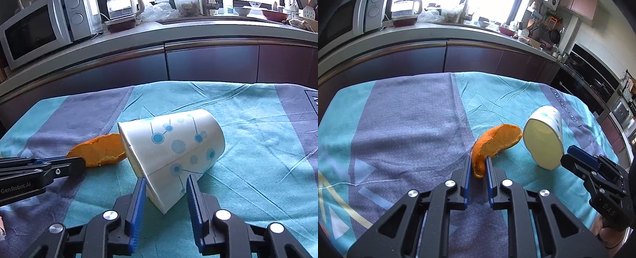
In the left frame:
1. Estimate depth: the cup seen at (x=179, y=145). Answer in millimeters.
about 138 mm
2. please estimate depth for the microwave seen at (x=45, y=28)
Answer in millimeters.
about 543 mm
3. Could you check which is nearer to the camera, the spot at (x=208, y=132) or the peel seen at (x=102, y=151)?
the spot at (x=208, y=132)
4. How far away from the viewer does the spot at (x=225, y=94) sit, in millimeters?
about 272 mm
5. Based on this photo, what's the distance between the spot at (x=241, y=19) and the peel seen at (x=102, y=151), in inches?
about 43.3 in
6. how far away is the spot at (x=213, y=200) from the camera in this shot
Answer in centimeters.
about 9.0 cm
